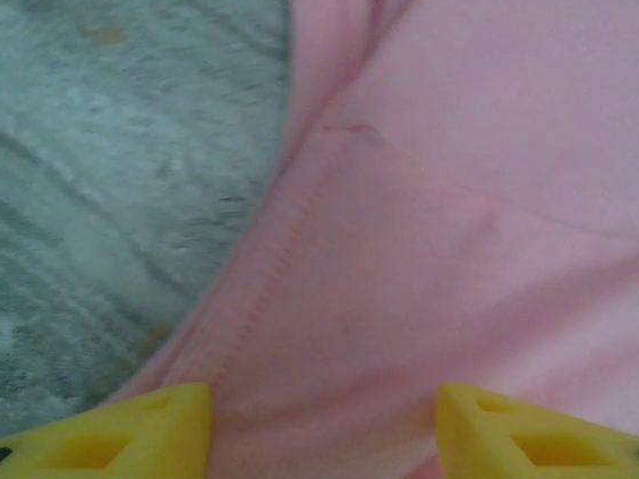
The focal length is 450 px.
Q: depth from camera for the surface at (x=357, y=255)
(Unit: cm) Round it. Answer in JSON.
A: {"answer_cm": 11}
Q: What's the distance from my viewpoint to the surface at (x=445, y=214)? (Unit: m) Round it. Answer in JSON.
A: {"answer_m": 0.12}
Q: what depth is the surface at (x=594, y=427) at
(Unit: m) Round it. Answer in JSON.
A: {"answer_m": 0.07}
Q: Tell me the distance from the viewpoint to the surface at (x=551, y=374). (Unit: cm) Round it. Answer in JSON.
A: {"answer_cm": 12}
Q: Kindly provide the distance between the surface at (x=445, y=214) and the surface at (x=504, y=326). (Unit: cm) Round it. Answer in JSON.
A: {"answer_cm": 3}
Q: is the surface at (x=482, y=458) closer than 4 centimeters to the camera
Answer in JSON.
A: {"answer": false}
